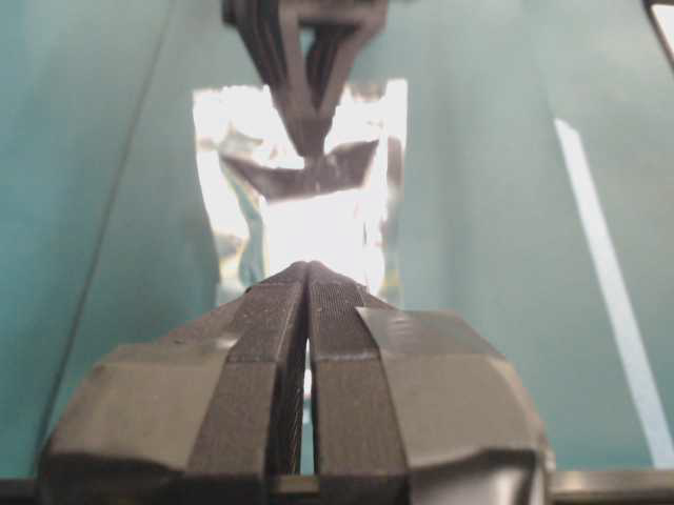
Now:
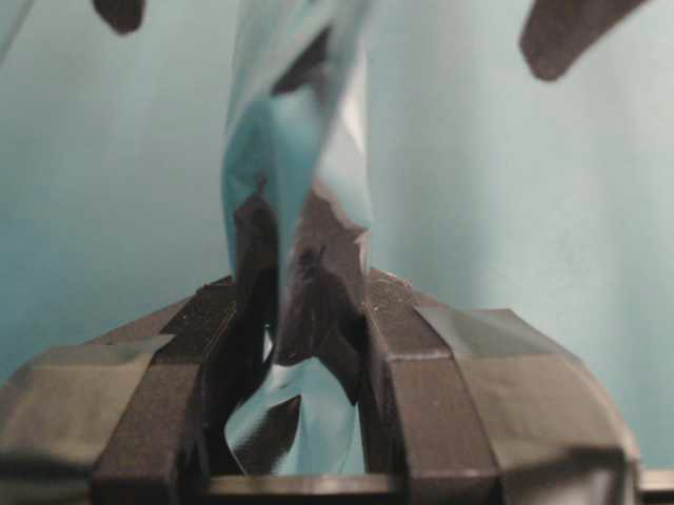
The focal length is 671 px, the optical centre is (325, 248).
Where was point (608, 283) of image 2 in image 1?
[426, 277]
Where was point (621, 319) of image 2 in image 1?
[430, 291]
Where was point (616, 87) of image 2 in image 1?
[445, 183]
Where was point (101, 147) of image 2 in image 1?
[198, 231]
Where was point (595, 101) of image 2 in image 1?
[433, 191]
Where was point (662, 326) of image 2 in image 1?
[448, 293]
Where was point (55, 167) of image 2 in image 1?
[179, 242]
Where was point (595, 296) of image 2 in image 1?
[419, 282]
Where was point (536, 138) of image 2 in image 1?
[400, 212]
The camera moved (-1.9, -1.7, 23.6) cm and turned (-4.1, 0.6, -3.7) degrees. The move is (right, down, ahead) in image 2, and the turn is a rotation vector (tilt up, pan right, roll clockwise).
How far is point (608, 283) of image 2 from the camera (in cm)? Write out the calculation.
In image 1: (426, 277)
Lens distortion: small
Without the rotation = (426, 277) rotated by (4.1, -0.6, 3.7) degrees = (418, 235)
Parallax in x = 418 − 608 = -190 px
Pixels from centre = 418 − 325 = 93 px
Depth = (focal length × move right − pixels from centre × move ahead) ÷ parallax = (671 × (-1.9) − 93 × 23.6) ÷ (-190) = (-1274.9 − 2194.8) ÷ (-190) = -3469.7 ÷ (-190) = 18.3 cm
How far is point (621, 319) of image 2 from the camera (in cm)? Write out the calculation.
In image 1: (430, 291)
Lens distortion: small
Without the rotation = (430, 291) rotated by (4.1, -0.6, 3.7) degrees = (421, 249)
Parallax in x = 421 − 621 = -200 px
Pixels from centre = 421 − 325 = 96 px
Depth = (focal length × move right − pixels from centre × move ahead) ÷ parallax = (671 × (-1.9) − 96 × 23.6) ÷ (-200) = (-1274.9 − 2265.6) ÷ (-200) = -3540.5 ÷ (-200) = 17.7 cm
